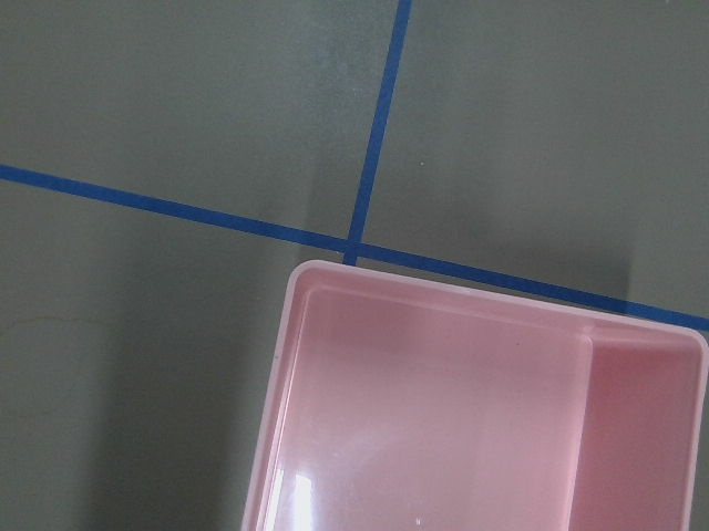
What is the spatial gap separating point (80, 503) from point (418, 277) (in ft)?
0.933

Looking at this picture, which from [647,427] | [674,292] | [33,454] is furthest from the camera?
[674,292]

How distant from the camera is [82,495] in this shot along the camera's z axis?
1.154 feet

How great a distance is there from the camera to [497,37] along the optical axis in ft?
1.313

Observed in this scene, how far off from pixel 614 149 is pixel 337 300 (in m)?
0.248

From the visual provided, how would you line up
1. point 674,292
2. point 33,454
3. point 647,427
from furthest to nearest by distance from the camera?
point 674,292 → point 33,454 → point 647,427

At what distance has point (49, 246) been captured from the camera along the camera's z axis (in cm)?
36.1

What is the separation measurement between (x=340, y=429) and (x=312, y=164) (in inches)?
7.66

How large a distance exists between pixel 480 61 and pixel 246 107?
0.183 metres

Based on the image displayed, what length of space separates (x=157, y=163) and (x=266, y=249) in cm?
10.0

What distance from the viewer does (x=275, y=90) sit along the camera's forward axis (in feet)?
1.254

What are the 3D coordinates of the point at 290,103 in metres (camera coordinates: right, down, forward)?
(-0.049, -0.120, 0.383)

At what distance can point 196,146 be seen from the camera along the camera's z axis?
1.229 feet

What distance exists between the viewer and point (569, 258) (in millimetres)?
393

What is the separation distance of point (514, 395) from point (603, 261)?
0.409ft

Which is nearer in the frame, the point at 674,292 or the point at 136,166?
the point at 136,166

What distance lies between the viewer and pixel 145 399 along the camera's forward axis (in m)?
0.359

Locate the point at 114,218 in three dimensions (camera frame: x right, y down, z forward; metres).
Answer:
(-0.172, -0.033, 0.366)

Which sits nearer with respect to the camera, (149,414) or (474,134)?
(149,414)

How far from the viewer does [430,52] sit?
1.295ft

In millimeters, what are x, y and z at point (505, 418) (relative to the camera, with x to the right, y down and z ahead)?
(110, 114, 377)

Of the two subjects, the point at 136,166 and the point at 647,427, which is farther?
the point at 136,166

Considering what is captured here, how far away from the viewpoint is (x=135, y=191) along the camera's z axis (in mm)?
369
